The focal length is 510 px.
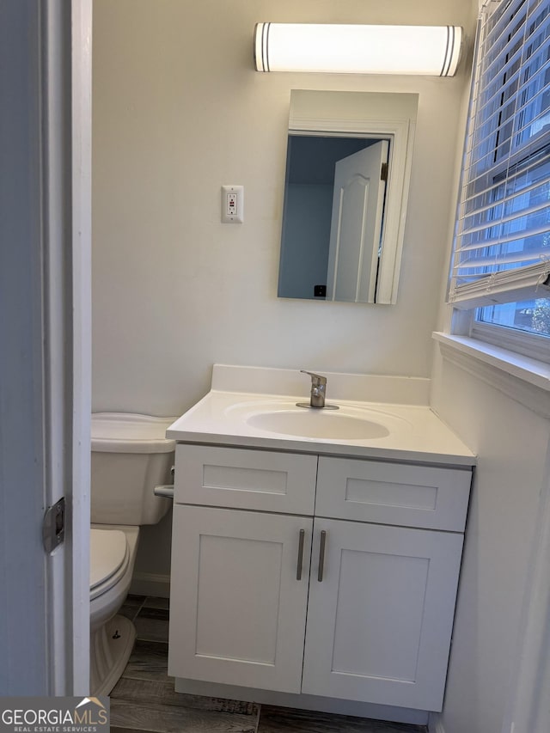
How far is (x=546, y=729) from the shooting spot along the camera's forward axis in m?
0.70

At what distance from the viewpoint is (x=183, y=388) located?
1801 mm

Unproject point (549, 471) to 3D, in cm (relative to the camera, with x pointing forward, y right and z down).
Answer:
(78, 42, 16)

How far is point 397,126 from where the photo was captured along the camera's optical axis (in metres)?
1.60

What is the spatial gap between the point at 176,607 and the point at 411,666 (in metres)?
0.62

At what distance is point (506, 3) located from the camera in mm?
1225

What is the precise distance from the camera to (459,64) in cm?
155

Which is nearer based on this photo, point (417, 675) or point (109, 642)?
point (417, 675)

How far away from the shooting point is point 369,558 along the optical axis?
1266 millimetres

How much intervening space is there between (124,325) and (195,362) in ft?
0.93

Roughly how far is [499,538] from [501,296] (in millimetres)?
493

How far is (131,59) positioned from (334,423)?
4.39ft

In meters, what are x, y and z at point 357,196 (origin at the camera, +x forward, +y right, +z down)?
(1.63, 0.26, -0.54)

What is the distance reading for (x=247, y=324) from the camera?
1.75m

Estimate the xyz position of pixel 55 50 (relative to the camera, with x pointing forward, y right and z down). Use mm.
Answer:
(488, -210, -302)

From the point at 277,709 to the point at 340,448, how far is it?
0.80 m

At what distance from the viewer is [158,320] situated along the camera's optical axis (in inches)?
69.7

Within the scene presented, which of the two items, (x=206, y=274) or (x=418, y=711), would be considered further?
(x=206, y=274)

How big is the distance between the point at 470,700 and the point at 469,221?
46.3 inches

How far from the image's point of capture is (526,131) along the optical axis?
1.13m
